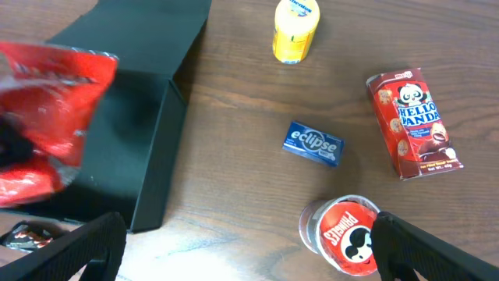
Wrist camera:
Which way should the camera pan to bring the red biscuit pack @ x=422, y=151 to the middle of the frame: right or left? Right.
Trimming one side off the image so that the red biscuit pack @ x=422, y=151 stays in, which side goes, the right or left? Left.
